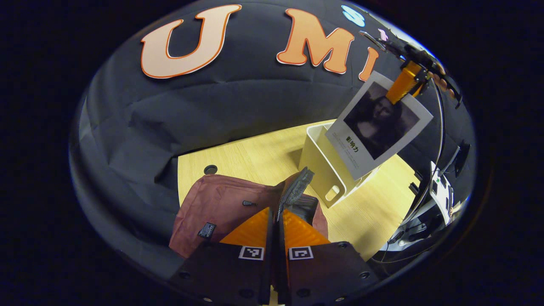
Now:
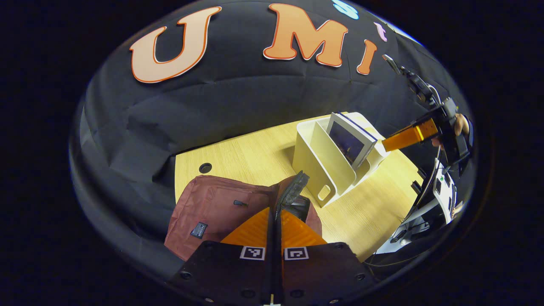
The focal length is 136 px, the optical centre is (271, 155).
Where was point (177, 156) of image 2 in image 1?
[179, 157]
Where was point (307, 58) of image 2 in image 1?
[316, 64]
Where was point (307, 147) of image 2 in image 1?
[315, 148]
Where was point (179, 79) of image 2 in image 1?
[190, 76]
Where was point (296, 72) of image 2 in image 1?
[304, 77]
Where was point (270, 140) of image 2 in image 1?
[275, 144]
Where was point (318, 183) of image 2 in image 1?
[327, 184]
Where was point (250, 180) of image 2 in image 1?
[258, 181]
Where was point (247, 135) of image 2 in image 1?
[252, 138]
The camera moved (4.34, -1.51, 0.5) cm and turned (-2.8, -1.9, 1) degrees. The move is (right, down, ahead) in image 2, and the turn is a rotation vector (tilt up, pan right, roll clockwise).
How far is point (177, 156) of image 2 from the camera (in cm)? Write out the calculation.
Same point in image 1: (179, 157)
Lens distortion: too large to triangulate
Estimated depth ≈ 54.6 cm
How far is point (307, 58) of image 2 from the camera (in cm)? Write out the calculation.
Same point in image 1: (316, 64)
Lens distortion: too large to triangulate
Estimated depth ≈ 37.2 cm
